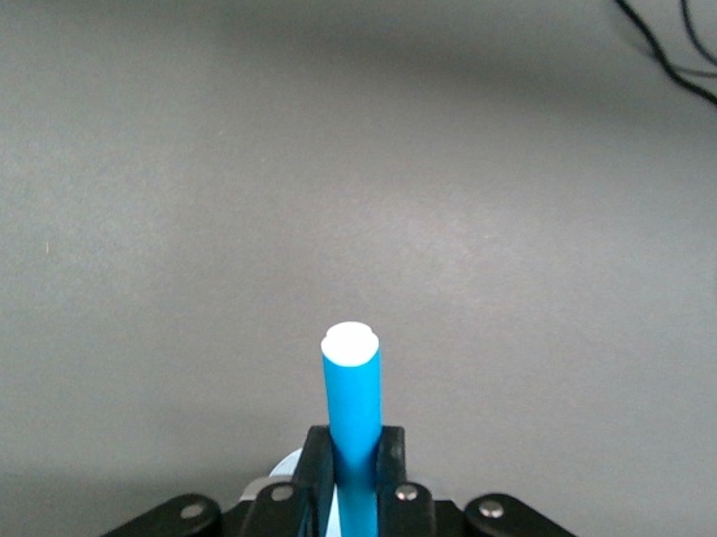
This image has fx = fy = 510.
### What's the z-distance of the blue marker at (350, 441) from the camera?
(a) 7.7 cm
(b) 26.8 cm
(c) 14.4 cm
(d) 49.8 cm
c

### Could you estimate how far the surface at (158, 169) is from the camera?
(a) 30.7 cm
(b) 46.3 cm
a

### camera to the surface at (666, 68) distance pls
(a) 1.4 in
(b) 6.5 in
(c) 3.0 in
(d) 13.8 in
d

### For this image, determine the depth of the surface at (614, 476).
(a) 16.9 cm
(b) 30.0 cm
b

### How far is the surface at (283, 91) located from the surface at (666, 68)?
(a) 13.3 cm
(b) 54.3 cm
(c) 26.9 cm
c

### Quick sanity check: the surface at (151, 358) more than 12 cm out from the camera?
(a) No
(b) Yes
b

